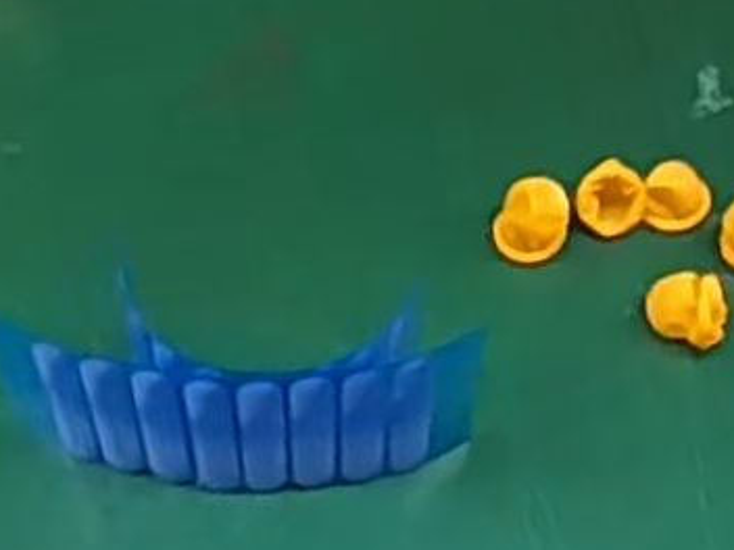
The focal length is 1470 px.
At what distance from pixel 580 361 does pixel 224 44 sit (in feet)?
0.519

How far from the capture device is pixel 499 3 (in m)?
0.477

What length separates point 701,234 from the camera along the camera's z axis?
0.420 meters

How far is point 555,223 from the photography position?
407 millimetres

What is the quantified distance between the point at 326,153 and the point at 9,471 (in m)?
0.134

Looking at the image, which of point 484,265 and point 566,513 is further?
point 484,265

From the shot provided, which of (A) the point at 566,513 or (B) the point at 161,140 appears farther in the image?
(B) the point at 161,140

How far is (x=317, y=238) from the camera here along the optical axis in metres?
0.424

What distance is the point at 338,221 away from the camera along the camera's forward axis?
42.7 centimetres

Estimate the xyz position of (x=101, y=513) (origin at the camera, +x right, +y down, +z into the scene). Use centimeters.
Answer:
(-6.5, 5.9, 36.9)

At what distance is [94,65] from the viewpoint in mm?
459

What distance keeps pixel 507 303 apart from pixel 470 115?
0.231 ft

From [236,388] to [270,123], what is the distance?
136mm

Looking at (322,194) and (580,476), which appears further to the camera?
(322,194)

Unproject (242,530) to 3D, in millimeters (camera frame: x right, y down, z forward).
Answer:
(-30, 63, 366)

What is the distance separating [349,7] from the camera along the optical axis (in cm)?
47.5

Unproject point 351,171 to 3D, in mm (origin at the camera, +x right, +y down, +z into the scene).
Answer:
(-4, -31, 439)

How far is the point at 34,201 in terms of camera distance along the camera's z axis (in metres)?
0.426

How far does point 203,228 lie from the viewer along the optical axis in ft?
1.391

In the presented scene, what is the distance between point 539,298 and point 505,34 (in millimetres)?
104

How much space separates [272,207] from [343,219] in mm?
21
